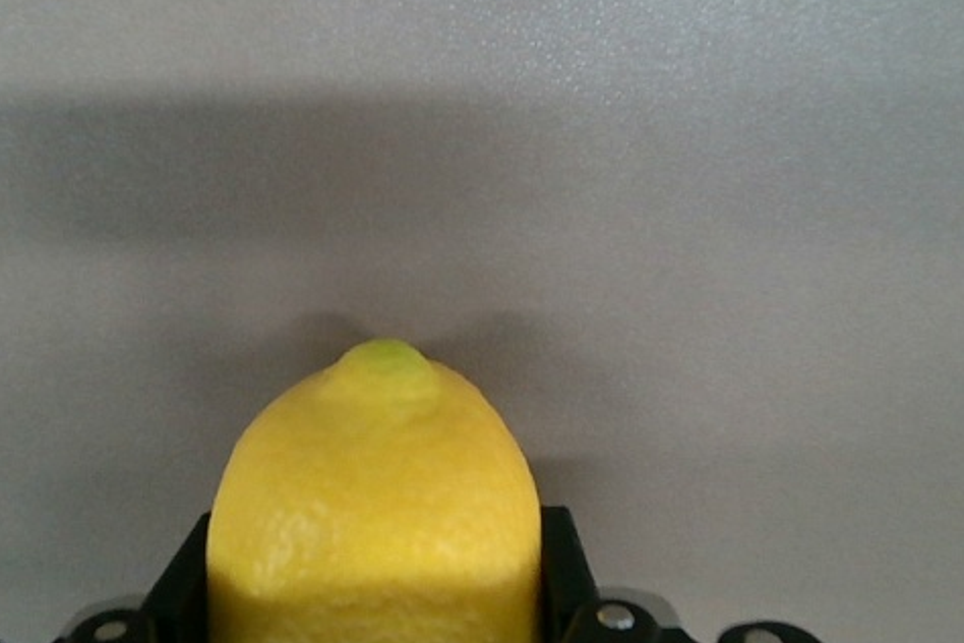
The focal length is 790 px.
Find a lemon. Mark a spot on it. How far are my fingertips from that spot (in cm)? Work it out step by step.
Where the fingertips would meet: at (384, 544), depth ~ 16.4 cm
Lemon: at (375, 544), depth ~ 12.8 cm
Forward = object depth - fingertip depth = 12.8 - 16.4 = -3.6 cm
Right of the fingertips ~ 0.1 cm
Down from the fingertips ~ -1.3 cm
Distance = sqrt(forward**2 + right**2 + down**2) = sqrt((-3.6)**2 + 0.1**2 + (-1.3)**2) = 3.8 cm
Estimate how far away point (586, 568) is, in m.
0.131
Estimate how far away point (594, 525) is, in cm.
18.2
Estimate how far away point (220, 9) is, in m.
0.157
